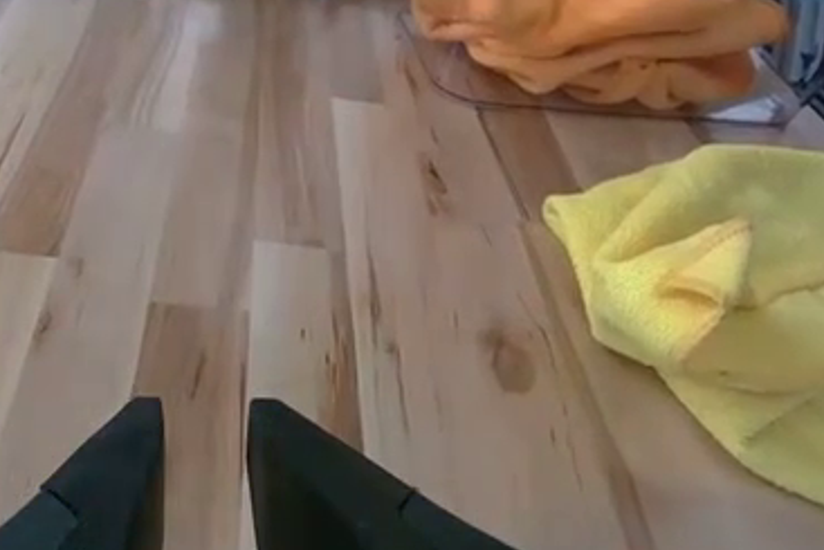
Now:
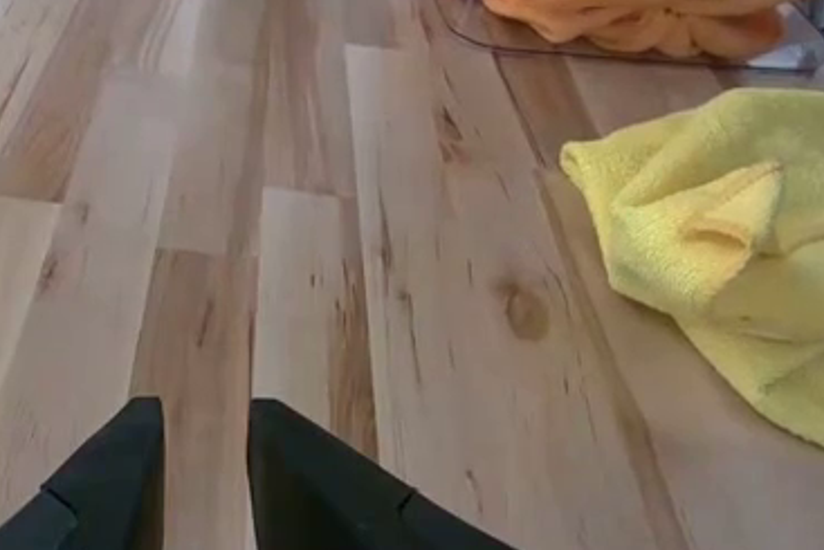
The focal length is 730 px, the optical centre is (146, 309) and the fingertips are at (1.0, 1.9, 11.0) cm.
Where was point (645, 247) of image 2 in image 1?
[624, 303]
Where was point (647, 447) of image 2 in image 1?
[632, 498]
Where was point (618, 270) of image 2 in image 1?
[601, 323]
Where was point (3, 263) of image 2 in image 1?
out of view
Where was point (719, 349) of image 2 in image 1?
[701, 401]
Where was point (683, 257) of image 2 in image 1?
[660, 313]
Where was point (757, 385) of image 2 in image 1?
[739, 437]
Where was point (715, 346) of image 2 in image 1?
[697, 399]
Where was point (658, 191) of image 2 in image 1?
[637, 247]
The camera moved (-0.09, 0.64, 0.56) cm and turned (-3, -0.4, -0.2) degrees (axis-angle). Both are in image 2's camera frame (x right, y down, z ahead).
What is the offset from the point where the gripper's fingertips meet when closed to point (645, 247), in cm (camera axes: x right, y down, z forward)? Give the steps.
Match in image 1: (624, 303)
Lens distortion: small, but the point shifts too little to triangulate reliably
Depth ≈ 25.0 cm
Right of the camera ≈ 17.3 cm
Down from the camera ≈ -2.2 cm
Offset = (right, down, depth) - fingertips = (17.3, -2.2, 25.0) - (1.0, 1.9, 11.0) = (16.3, -4.1, 14.0) cm
Between the fingers? no
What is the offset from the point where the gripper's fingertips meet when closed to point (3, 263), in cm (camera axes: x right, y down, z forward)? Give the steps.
Match in image 1: out of view, so can't triangulate
Depth ≈ 29.9 cm
Right of the camera = (x - centre x) · depth / focal length = (3 - 146) · 29.9 / 730 = -5.9 cm
Down from the camera = (y - centre y) · depth / focal length = (263 - 309) · 29.9 / 730 = -1.9 cm
Offset = (right, down, depth) - fingertips = (-5.9, -1.9, 29.9) - (1.0, 1.9, 11.0) = (-6.9, -3.8, 18.9) cm
Between the fingers? no
